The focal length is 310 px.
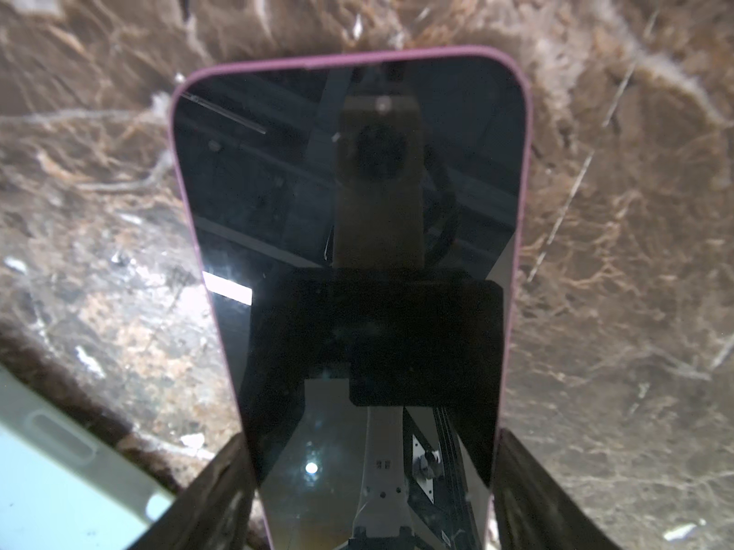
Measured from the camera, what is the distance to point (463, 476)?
0.089 meters

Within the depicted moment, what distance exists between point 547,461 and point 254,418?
0.305 feet

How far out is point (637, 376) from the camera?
8.9 centimetres

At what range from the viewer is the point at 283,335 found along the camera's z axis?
7.9 centimetres

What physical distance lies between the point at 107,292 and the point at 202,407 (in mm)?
39

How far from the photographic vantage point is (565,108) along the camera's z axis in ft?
0.220

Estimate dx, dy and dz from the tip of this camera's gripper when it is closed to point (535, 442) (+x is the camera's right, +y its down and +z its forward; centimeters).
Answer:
(5.2, 0.0, 0.2)

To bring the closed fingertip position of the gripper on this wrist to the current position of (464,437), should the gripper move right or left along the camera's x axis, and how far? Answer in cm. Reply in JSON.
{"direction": "right", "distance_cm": 2.6}

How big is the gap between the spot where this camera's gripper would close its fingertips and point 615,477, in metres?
0.084

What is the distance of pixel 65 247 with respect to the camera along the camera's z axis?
0.078 meters

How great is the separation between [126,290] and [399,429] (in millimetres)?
80

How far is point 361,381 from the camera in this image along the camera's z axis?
0.081m

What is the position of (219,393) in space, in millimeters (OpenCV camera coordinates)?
(-43, 32, 91)

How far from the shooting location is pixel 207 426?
0.312 ft

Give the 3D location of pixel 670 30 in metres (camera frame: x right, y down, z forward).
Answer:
(0.063, -0.048, 0.062)

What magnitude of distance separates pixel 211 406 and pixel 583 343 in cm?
10.9

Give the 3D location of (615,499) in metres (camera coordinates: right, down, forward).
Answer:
(0.086, 0.073, 0.105)

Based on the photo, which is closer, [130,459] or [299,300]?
[299,300]

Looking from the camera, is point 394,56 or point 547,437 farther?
point 547,437

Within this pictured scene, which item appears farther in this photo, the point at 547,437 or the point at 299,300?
the point at 547,437

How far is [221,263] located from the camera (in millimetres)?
75

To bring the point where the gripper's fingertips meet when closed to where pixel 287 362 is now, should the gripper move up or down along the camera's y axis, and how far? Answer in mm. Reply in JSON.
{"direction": "up", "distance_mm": 29}

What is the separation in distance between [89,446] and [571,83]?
0.501 feet

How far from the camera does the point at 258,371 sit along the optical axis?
0.267 feet

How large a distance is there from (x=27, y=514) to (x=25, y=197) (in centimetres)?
10.2
